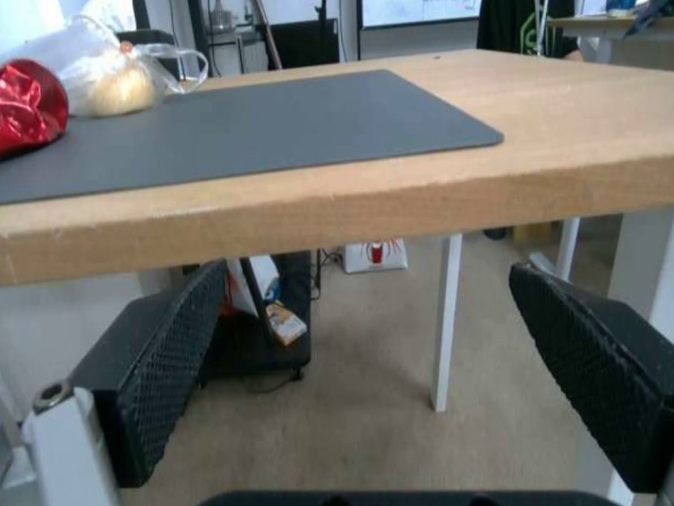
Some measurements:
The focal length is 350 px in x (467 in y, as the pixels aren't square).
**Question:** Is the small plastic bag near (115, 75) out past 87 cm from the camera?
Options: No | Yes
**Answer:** No

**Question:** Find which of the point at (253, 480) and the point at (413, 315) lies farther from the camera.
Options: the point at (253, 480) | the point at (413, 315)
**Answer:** the point at (413, 315)

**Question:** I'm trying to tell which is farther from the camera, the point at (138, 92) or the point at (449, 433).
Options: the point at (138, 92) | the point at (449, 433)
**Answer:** the point at (449, 433)

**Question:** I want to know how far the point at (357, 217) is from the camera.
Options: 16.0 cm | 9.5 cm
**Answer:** 16.0 cm

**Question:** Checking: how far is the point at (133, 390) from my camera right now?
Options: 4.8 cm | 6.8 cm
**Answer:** 6.8 cm

